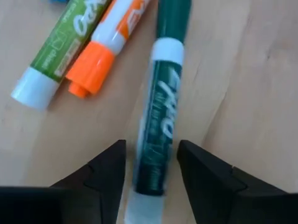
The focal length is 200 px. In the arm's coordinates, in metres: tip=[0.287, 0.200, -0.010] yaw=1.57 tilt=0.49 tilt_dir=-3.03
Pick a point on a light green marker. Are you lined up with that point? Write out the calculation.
Light green marker: pixel (58, 53)
Spot straight below the gripper: (153, 149)
Gap right in the image ≈ -0.047 m
Gap up in the image ≈ 0.049 m
Image right, in the arm's axes = (cos(yaw), sin(yaw)) = (cos(1.57), sin(1.57)) = (0.001, 1.000)
Image up, in the arm's axes = (-sin(yaw), cos(yaw)) = (-1.000, 0.001)
Move = gap right · image right + gap up · image up = -0.047 · (0.001, 1.000) + 0.049 · (-1.000, 0.001) = (-0.049, -0.047) m
Target = tip + move = (0.287, 0.200) + (-0.049, -0.047) = (0.238, 0.153) m
Distance to move = √((-0.049)² + (-0.047)²) = 0.068 m
Lined up (within 0.02 m)? 0.068 ≥ 0.02, so no
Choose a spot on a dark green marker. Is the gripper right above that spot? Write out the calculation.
Dark green marker: pixel (160, 118)
Spot straight below the gripper: (153, 149)
Gap right in the image ≈ 0.004 m
Gap up in the image ≈ 0.015 m
Image right, in the arm's axes = (cos(yaw), sin(yaw)) = (cos(1.57), sin(1.57)) = (0.001, 1.000)
Image up, in the arm's axes = (-sin(yaw), cos(yaw)) = (-1.000, 0.001)
Move = gap right · image right + gap up · image up = 0.004 · (0.001, 1.000) + 0.015 · (-1.000, 0.001) = (-0.015, 0.004) m
Target = tip + move = (0.287, 0.200) + (-0.015, 0.004) = (0.272, 0.204) m
Distance to move = √((-0.015)² + 0.004²) = 0.016 m
Lined up (within 0.02 m)? 0.016 < 0.02, so yes
